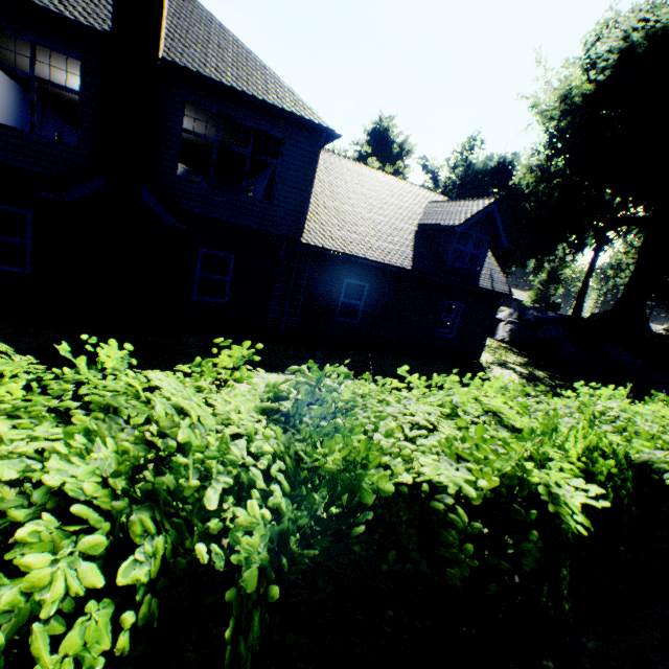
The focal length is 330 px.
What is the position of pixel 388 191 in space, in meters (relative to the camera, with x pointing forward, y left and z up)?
(15.97, -2.57, 6.81)

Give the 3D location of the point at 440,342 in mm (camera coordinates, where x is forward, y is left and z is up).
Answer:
(15102, -4790, -354)

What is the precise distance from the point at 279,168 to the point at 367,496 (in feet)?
34.7

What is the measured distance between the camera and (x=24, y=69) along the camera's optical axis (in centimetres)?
1102

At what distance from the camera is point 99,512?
5.30 feet

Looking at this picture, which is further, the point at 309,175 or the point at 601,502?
the point at 309,175

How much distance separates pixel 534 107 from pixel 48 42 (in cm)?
3795

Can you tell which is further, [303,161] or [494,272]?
[494,272]

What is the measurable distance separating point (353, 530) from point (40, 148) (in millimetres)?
11164

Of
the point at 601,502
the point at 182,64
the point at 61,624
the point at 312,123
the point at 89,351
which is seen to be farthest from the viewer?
the point at 312,123

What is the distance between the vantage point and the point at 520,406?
14.1 feet

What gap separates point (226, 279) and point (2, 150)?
5.84 m

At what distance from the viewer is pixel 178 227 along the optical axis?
8.96 m

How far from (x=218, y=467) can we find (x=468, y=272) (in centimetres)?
1498

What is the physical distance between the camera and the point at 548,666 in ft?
11.0

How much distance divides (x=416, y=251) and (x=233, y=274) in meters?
7.56

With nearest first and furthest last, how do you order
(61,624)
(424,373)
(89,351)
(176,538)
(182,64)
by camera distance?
(61,624) → (176,538) → (89,351) → (182,64) → (424,373)

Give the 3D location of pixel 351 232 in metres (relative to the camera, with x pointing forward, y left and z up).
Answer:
(12.64, -0.65, 3.85)

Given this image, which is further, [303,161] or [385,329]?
[385,329]

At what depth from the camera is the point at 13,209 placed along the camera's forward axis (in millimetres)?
8297

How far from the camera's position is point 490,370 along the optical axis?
48.0ft

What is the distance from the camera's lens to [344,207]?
529 inches

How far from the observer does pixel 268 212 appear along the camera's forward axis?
1062cm
